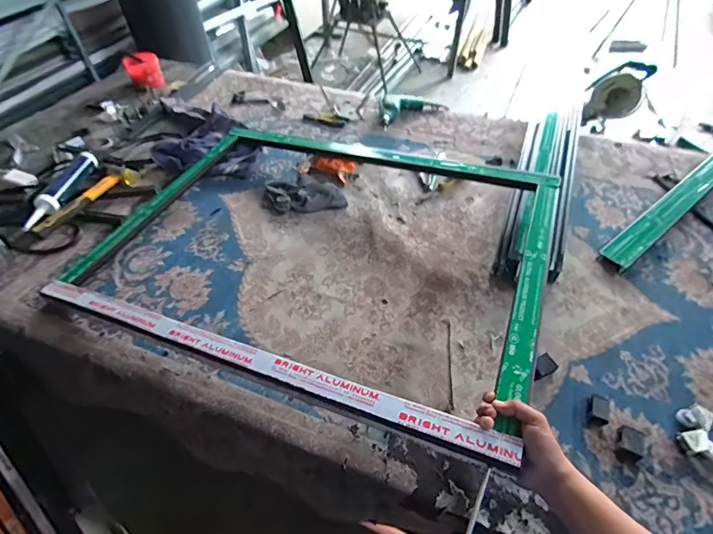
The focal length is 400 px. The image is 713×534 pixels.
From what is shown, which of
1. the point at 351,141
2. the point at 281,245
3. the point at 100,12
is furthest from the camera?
the point at 100,12

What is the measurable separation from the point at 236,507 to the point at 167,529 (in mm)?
217

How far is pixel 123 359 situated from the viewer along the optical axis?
0.741 m

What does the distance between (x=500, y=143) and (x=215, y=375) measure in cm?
108.4

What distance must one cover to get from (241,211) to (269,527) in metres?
0.939

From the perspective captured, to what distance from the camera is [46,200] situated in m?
0.993

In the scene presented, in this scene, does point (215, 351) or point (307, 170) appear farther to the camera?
point (307, 170)

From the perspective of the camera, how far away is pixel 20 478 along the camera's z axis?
954 mm

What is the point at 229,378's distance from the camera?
71.8 cm

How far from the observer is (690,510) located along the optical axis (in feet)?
1.968

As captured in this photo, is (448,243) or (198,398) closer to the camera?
(198,398)

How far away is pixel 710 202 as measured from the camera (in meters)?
1.112

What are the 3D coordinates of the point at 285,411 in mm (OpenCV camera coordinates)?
(-122, 247, 681)

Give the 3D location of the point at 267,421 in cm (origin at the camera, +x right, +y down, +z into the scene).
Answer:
(-15.0, 26.2, 67.3)

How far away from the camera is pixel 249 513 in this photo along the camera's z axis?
1205 millimetres

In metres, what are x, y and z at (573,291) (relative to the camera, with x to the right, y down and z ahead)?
(0.486, 0.055, 0.891)

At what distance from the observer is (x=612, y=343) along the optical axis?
79.1 cm

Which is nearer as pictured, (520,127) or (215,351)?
(215,351)

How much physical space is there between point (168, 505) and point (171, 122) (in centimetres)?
122.6

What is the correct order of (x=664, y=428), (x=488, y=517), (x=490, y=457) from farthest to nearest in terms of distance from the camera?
(x=664, y=428), (x=488, y=517), (x=490, y=457)

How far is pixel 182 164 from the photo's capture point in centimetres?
116.4

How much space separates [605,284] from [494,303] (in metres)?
0.272

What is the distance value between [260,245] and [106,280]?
34.4cm
